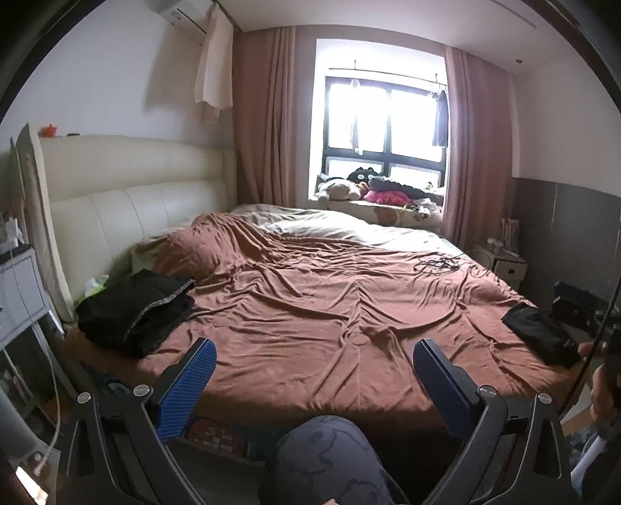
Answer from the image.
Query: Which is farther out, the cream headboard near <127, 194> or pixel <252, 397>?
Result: I think the cream headboard near <127, 194>.
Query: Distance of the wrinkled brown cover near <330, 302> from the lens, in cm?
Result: The camera is 76.4cm from the wrinkled brown cover near <330, 302>.
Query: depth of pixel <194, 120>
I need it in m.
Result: That's 1.270m.
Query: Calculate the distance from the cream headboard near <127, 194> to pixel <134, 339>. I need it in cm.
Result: Just about 76.0cm.
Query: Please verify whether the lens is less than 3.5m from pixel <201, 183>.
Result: Yes
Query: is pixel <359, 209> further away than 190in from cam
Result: No
